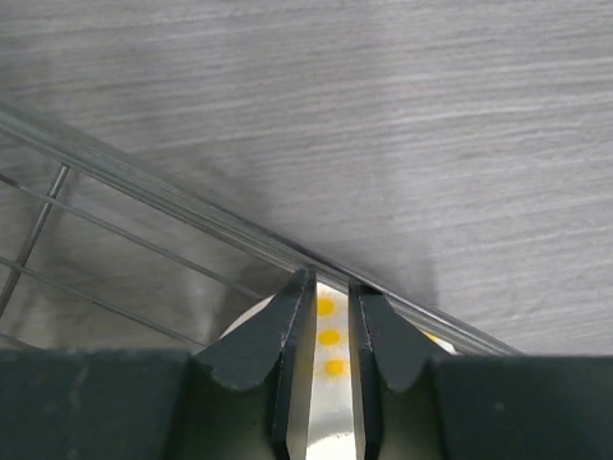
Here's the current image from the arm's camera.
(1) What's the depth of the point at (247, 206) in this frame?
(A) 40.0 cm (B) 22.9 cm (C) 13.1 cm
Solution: B
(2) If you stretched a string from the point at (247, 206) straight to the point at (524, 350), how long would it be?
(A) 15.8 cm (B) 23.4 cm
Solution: A
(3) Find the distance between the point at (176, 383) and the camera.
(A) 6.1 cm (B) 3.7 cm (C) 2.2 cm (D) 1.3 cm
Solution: B
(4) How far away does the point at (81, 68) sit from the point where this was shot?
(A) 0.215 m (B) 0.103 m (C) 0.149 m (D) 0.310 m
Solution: A
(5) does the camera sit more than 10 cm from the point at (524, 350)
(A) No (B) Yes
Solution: B
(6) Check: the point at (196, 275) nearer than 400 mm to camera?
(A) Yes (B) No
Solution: A
